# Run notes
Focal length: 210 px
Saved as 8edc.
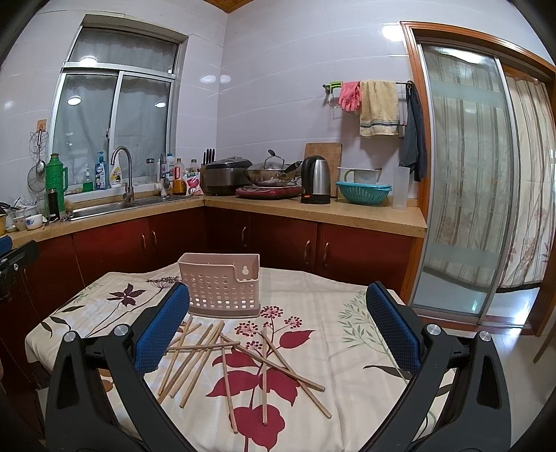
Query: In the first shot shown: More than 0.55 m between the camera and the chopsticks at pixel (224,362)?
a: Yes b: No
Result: b
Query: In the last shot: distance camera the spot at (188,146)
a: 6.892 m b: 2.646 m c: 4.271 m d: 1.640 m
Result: d
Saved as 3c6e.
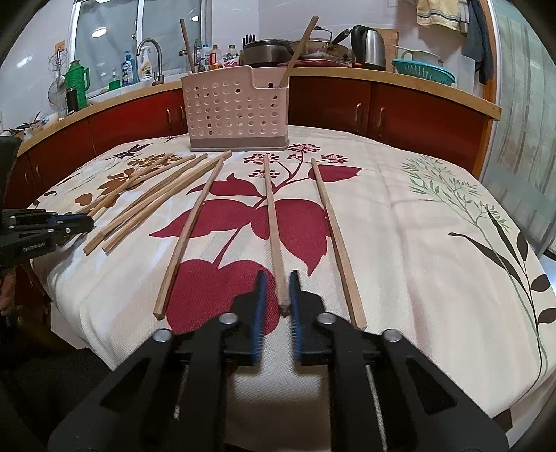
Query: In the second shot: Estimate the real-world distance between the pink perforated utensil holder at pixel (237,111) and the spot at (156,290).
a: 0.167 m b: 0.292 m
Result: b
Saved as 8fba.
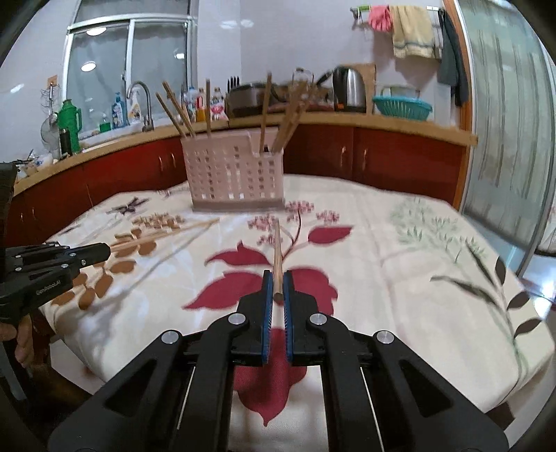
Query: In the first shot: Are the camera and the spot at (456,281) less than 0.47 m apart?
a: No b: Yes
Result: a
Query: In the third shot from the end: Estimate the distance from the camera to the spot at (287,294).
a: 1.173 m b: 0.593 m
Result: b
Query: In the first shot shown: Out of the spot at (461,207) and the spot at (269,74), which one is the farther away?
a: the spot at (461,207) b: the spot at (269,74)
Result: b
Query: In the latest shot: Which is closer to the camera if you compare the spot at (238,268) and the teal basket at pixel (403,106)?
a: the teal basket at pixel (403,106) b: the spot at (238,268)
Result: b
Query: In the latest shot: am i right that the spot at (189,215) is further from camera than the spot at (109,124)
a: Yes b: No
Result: b
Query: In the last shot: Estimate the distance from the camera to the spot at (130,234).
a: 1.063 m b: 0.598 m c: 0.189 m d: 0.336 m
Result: d
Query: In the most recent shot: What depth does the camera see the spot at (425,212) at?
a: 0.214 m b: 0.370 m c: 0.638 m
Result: b
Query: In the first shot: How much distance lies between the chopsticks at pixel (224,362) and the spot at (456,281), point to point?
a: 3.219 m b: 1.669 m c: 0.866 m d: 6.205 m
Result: b
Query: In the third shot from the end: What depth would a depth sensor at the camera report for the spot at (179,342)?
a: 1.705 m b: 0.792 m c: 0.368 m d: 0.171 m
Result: c
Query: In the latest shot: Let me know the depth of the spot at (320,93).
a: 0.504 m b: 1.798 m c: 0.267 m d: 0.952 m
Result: d
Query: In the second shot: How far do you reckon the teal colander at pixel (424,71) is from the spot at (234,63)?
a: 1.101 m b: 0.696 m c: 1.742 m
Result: a
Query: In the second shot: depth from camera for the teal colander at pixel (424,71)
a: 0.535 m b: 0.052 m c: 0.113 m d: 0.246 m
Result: a
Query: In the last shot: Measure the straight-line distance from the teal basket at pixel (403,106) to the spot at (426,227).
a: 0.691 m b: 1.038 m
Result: a
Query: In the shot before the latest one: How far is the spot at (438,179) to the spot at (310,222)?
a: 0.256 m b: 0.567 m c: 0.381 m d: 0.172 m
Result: a
